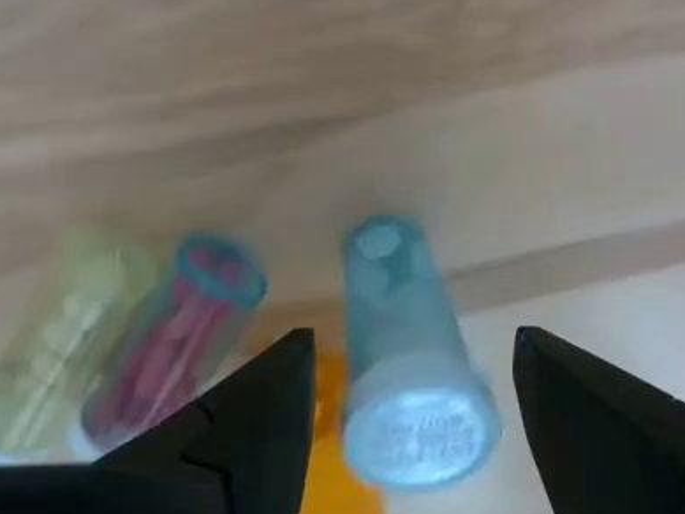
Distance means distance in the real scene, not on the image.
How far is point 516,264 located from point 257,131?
7.4 cm

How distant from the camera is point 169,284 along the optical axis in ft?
0.442

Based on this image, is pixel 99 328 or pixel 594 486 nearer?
pixel 594 486

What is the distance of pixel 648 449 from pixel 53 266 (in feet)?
0.439

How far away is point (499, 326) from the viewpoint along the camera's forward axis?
159mm

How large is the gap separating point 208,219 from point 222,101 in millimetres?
29

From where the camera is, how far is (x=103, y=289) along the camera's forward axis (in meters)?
0.142

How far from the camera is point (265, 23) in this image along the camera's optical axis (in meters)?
0.117

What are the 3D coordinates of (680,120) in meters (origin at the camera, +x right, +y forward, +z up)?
(0.080, 0.131, 0.032)

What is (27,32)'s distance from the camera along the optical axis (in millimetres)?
116

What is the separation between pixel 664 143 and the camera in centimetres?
13.3

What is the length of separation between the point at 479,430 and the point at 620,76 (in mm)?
87

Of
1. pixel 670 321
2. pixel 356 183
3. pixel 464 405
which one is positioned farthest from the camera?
pixel 670 321

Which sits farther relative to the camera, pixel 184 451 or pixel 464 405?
pixel 464 405

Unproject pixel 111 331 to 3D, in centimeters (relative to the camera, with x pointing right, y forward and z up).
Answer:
(-5.8, 14.5, -1.9)

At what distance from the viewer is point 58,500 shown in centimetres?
3.7

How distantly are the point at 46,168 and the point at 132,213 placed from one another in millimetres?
21

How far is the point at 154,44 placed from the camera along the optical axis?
0.118 meters

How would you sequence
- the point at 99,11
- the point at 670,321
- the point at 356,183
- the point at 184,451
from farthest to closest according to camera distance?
the point at 670,321 > the point at 356,183 > the point at 99,11 > the point at 184,451

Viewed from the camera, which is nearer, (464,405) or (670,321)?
(464,405)

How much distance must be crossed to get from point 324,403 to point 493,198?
2.63 inches

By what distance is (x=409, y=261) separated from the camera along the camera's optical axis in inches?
4.99

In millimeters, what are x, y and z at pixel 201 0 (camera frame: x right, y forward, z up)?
(-28, 114, 51)
